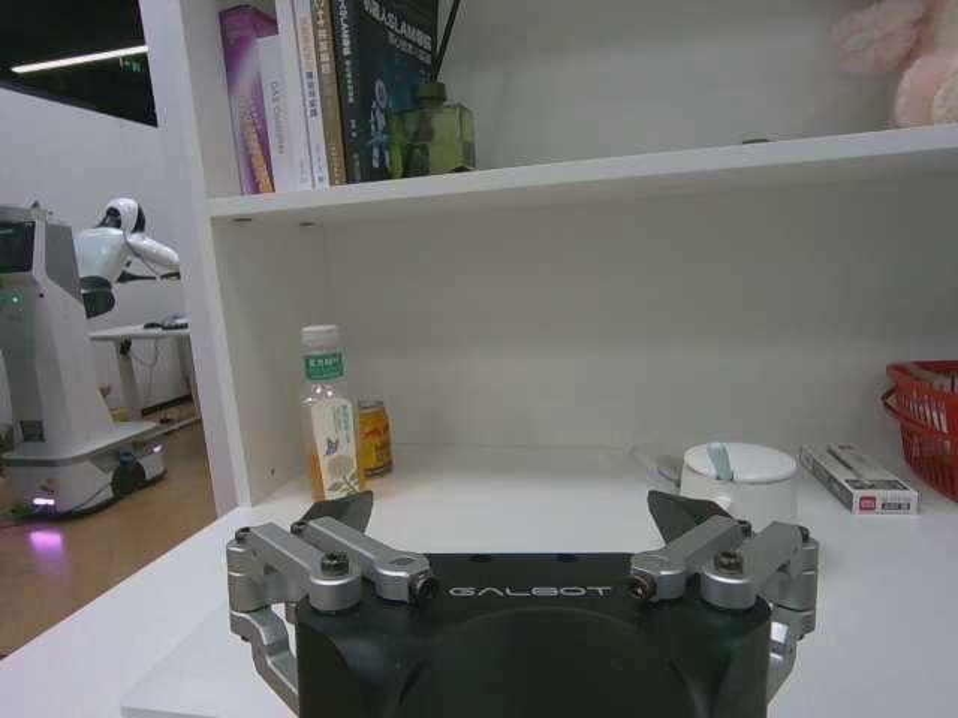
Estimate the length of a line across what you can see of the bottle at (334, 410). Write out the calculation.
Actual span ≈ 5.5 cm
Opposite edges: (302, 415), (353, 408)
Apparent span = √((353 − 302)² + (415 − 408)²) = 51 px
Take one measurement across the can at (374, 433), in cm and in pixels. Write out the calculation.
Actual span ≈ 9.4 cm
Opposite edges: (374, 401), (376, 476)
Apparent span = √((376 − 374)² + (476 − 401)²) = 75 px
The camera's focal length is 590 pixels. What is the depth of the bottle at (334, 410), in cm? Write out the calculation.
Depth = focal length × actual span / apparent span = 590 × 5.5 / 51 = 63.6 cm
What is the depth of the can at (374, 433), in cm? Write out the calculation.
Depth = focal length × actual span / apparent span = 590 × 9.4 / 75 = 73.9 cm
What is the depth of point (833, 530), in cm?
53.9
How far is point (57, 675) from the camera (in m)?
0.41
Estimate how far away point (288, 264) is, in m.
0.76
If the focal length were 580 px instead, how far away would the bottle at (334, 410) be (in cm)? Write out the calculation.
Depth = focal length × actual span / apparent span = 580 × 5.5 / 51 = 62.5 cm
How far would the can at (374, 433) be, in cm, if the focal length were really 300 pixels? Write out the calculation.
Depth = focal length × actual span / apparent span = 300 × 9.4 / 75 = 37.6 cm
